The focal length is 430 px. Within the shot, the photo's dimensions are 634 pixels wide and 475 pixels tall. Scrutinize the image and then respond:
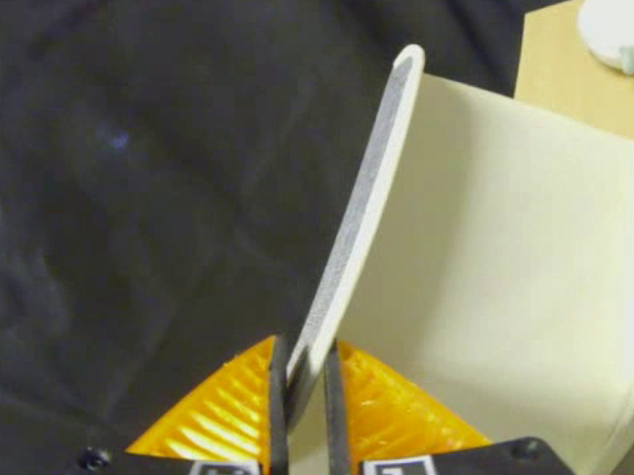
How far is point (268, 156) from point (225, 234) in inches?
4.19

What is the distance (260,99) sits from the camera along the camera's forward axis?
44.2cm

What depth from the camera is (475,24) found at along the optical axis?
2.194 feet

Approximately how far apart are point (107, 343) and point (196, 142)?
24.5cm

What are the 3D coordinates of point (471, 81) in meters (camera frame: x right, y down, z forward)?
(0.268, -0.297, 0.662)

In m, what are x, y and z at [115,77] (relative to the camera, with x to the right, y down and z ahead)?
(-0.193, -0.169, 0.355)

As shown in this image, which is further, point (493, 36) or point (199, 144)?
point (493, 36)

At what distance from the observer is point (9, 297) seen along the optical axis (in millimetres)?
320

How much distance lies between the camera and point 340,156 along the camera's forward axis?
19.96 inches

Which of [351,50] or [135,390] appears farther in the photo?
[351,50]

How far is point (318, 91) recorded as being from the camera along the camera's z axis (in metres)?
0.481

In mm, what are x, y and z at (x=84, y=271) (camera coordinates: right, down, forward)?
(-212, 43, 358)

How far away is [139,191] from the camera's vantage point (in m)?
0.382

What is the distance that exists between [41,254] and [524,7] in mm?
928

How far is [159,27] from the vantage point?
0.369 meters

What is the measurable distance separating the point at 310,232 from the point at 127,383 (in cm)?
27.6

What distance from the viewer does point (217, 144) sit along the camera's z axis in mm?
422

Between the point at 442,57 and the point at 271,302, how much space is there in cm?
50.3

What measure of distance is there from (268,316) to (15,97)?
0.364 meters

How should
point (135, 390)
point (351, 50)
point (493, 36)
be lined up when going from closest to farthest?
point (135, 390) < point (351, 50) < point (493, 36)

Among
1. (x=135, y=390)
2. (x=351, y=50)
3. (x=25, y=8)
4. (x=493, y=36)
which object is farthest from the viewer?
(x=493, y=36)

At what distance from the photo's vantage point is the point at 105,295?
372 mm

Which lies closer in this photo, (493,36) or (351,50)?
(351,50)
